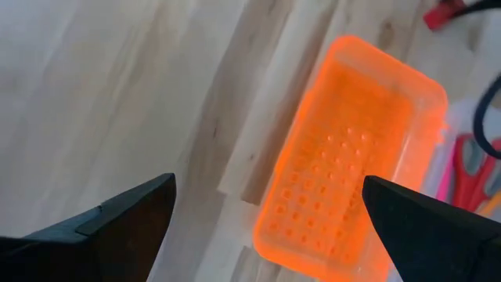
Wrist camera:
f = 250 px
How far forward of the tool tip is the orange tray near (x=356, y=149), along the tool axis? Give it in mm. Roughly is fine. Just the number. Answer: 149
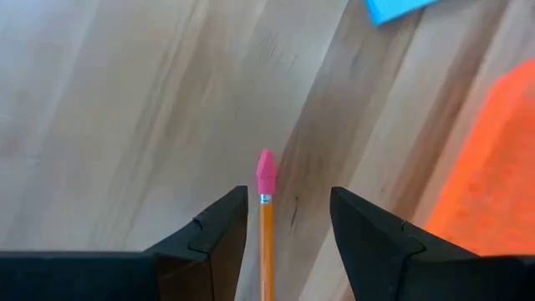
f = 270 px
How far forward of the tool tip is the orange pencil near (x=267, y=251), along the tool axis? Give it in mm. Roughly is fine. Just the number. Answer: 34
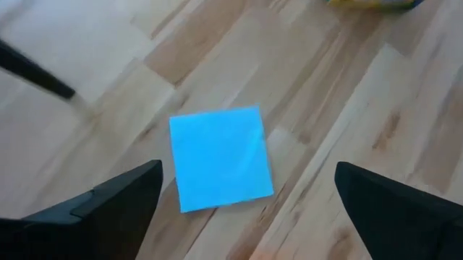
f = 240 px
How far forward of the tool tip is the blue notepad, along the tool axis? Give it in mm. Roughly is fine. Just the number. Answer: 76
